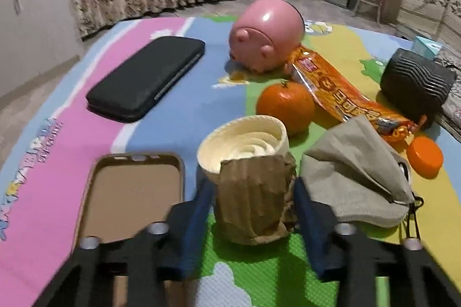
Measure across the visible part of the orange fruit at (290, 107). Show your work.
True size ≈ 4.5 cm
Opposite edges: (264, 88), (311, 122)
Size in the image = √((311 - 264)² + (122 - 88)²) = 58 px
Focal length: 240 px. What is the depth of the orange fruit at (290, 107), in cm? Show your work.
Distance = focal length × true size / size in the image = 240 × 4.5 / 58 = 18.6 cm
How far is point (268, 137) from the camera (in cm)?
15.6
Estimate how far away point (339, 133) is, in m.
0.162
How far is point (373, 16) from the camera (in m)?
2.135
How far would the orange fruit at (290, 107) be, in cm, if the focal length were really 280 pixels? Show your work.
Distance = focal length × true size / size in the image = 280 × 4.5 / 58 = 21.7 cm
